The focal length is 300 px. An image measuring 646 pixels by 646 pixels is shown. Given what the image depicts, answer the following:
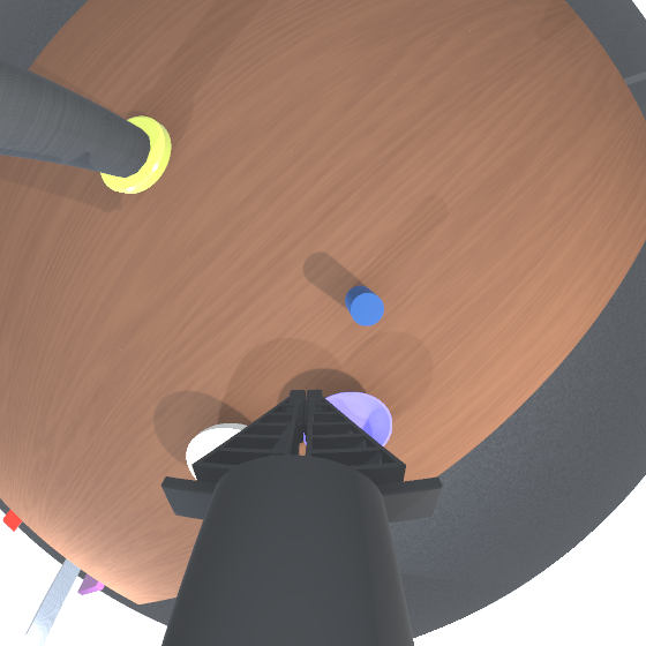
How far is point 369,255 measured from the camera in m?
0.303

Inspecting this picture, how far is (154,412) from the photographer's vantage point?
1.129ft

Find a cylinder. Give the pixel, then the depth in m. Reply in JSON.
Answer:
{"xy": [363, 306], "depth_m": 0.272}

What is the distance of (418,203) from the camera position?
289mm

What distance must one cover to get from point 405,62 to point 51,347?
1.975 feet

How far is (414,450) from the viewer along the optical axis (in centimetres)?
37.6

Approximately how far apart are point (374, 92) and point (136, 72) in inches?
11.51

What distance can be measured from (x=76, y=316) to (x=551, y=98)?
2.362 ft

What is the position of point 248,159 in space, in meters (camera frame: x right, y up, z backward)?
(-0.076, 0.168, -0.270)

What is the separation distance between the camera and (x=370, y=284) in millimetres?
311

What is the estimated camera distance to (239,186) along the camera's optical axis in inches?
10.91

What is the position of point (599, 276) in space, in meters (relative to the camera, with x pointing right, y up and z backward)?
(0.427, 0.072, -0.319)

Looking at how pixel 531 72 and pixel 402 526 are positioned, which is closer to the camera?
pixel 531 72

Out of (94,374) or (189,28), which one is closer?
(189,28)

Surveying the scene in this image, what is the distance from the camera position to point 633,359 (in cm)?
126.4

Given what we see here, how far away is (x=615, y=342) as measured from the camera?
1.209 m

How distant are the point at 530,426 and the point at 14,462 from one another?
2110mm

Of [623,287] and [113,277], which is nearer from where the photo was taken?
[113,277]
